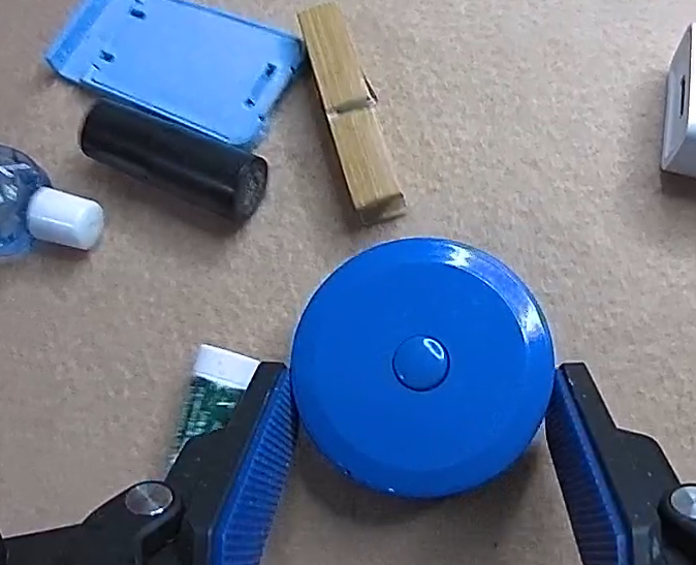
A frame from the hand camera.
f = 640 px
- What depth would a depth sensor at the camera report for the blue phone stand at <175, 60>?
(a) 363 mm
(b) 168 mm
(c) 77 mm
(d) 786 mm
- (b) 168 mm
- How much larger is the depth of the point at <549, 176> than that of the round blue tape measure at <416, 313>?
(a) 44 mm
(b) 22 mm
(c) 11 mm
(d) 88 mm
- (b) 22 mm
- How far away from the viewer does the point at <567, 490> sit?
(a) 25 mm
(b) 106 mm
(c) 219 mm
(d) 51 mm
- (b) 106 mm
- So is the point at <303, 454> further from the camera than 300 mm, would you say?
(a) No
(b) Yes
- (a) No
- Not the pixel distance, the real one: how far is the round blue tape measure at <416, 313> from the blue phone stand at <175, 60>?
(a) 202 mm
(b) 102 mm
- (b) 102 mm
- The point at <302, 368> or the point at <112, 408>: which one is nearer the camera?
(a) the point at <112, 408>
(b) the point at <302, 368>
- (b) the point at <302, 368>
- How far away from the viewer does the point at <320, 437> sit?
(a) 63 mm
(b) 125 mm
- (b) 125 mm
